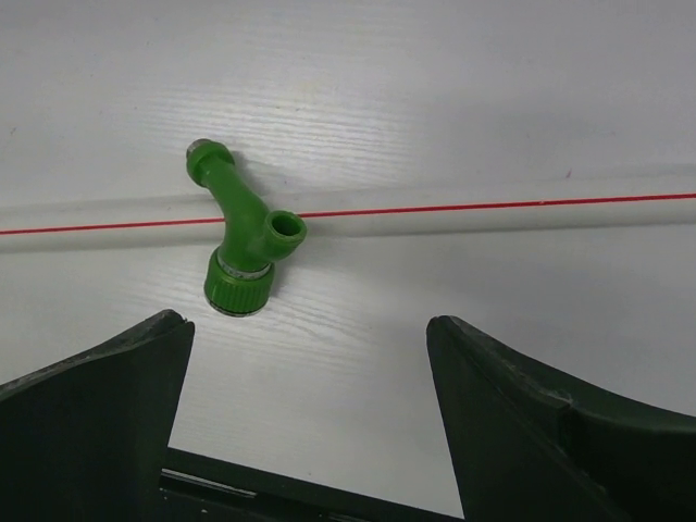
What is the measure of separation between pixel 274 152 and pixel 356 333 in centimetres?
12.1

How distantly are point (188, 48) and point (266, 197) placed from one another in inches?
4.02

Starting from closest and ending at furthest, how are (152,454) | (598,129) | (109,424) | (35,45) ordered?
(109,424) < (152,454) < (598,129) < (35,45)

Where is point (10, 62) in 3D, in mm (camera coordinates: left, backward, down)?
(220, -287, -129)

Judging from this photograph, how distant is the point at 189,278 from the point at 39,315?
0.12m

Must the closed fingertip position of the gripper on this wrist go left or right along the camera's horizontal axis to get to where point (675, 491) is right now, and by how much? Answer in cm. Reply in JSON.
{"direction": "right", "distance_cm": 5.0}

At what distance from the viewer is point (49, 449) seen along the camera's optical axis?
66mm

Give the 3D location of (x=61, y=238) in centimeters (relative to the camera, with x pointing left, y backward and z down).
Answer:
(19.2, -29.9, -1.5)

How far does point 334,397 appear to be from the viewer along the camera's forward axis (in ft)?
0.98

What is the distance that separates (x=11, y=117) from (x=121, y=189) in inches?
3.55

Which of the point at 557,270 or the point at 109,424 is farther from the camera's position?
the point at 557,270

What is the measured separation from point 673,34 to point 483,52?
96 mm

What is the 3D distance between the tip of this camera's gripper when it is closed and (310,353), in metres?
0.15

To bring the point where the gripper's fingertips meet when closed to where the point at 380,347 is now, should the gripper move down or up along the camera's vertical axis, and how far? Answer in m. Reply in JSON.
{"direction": "down", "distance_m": 0.036}

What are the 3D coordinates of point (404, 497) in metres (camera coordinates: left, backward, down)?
(-0.036, -0.306, 0.153)

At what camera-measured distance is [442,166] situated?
0.27 metres

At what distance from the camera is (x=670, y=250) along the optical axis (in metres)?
0.27

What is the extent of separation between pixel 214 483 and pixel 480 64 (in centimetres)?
31.4

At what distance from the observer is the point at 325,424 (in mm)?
303

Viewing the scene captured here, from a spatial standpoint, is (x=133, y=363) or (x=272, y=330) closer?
(x=133, y=363)

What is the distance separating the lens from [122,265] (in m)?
0.30

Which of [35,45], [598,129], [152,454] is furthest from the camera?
[35,45]

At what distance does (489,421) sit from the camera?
100 mm

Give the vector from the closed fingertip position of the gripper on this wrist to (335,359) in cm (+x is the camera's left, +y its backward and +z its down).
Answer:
(-0.4, -14.7, 4.4)

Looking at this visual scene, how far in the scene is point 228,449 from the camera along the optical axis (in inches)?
12.28

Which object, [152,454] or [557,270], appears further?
[557,270]

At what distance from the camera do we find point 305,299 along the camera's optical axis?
29.2cm
